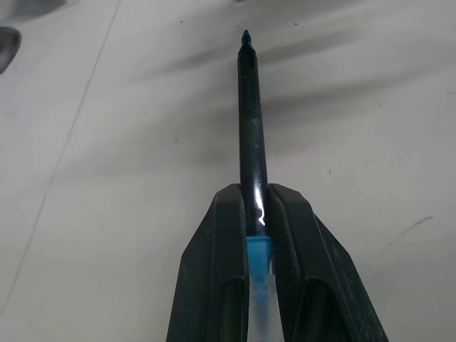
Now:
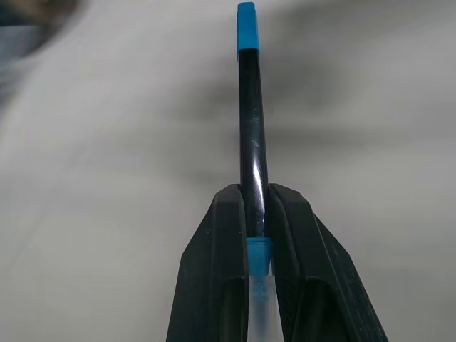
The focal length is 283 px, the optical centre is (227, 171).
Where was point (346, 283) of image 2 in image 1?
on the gripper
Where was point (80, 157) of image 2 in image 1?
[45, 209]
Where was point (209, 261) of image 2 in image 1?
on the gripper
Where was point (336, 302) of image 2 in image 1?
on the gripper
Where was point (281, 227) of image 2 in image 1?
on the gripper
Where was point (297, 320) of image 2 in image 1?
on the gripper
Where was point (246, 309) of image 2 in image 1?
on the gripper
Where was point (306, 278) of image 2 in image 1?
on the gripper
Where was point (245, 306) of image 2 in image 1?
on the gripper
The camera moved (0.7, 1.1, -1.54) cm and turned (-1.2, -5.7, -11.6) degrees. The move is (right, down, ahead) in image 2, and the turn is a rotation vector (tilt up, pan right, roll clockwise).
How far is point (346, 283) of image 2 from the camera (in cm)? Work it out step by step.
Match in image 1: it moves with the camera, so can't triangulate
Depth by eye ≈ 6.0 cm
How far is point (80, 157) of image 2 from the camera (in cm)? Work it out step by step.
Match in image 1: (45, 209)
Lens distortion: small
Without the rotation = (45, 209) rotated by (1.2, 5.7, 11.6) degrees = (80, 169)
Shift in y = 169 − 157 = 12 px
Pixels from centre = 169 − 171 = -2 px
Depth = (focal length × move down − pixels from centre × move ahead) / shift = (283 × 1.1 − (-2) × (-1.54)) / 12 = (311.3 − 3.08) / 12 = 308.22 / 12 = 25.7 cm
